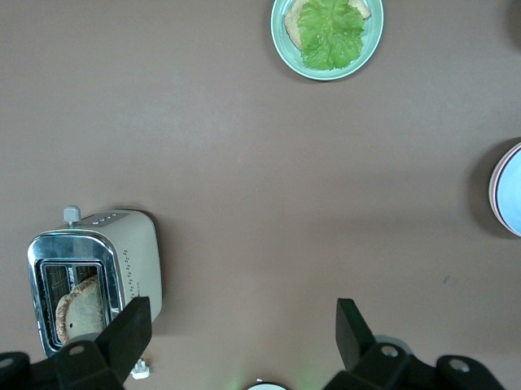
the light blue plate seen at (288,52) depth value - 57.5cm
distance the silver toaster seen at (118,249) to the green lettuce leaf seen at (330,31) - 51.5cm
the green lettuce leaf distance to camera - 54.7cm
